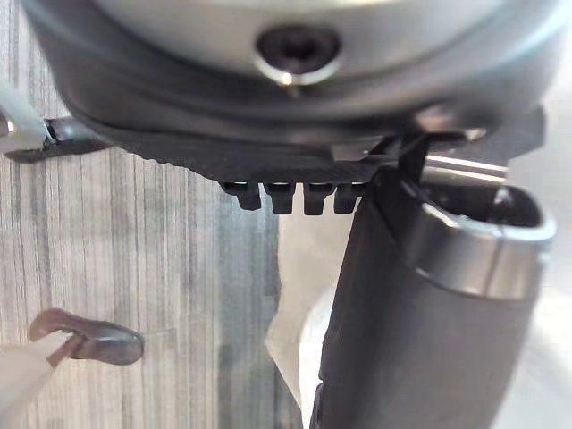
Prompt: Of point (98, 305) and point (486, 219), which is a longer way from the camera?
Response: Of the pair point (98, 305) and point (486, 219), the one farther out is point (98, 305).

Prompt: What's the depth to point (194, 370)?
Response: The camera is separated from point (194, 370) by 64.8 cm.

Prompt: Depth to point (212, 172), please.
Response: Point (212, 172) lies at roughly 8.8 cm from the camera.

